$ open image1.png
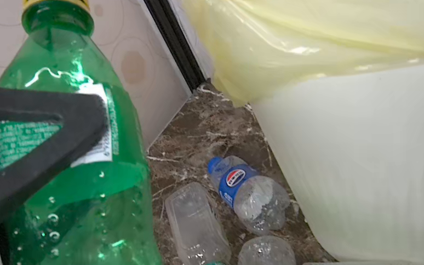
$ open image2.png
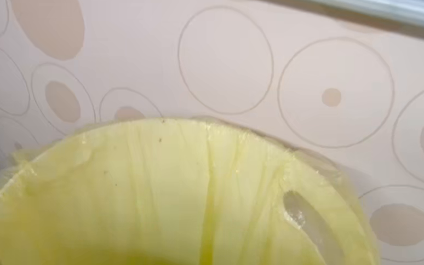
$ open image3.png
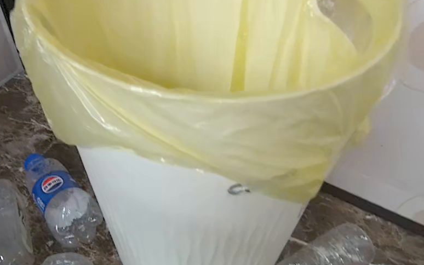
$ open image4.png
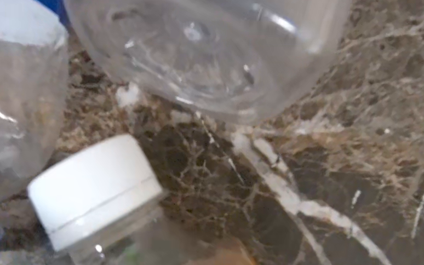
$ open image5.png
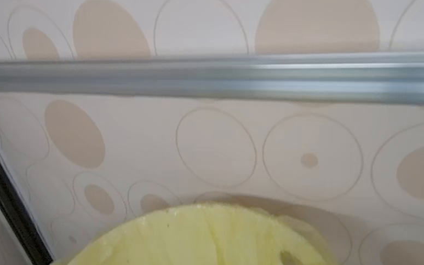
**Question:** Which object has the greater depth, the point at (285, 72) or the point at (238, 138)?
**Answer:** the point at (238, 138)

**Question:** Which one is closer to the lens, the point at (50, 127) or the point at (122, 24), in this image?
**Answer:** the point at (122, 24)

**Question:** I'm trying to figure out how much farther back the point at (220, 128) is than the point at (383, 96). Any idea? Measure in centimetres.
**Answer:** 12.3 cm

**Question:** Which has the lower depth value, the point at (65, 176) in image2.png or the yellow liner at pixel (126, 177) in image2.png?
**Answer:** the point at (65, 176) in image2.png

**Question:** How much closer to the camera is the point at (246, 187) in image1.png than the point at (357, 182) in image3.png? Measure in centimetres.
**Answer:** 10.9 cm

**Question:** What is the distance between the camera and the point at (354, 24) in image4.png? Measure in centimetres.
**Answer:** 13.9 cm

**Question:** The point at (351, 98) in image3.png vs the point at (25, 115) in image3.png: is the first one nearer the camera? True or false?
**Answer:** true

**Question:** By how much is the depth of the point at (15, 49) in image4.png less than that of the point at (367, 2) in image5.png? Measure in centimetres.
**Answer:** 22.7 cm

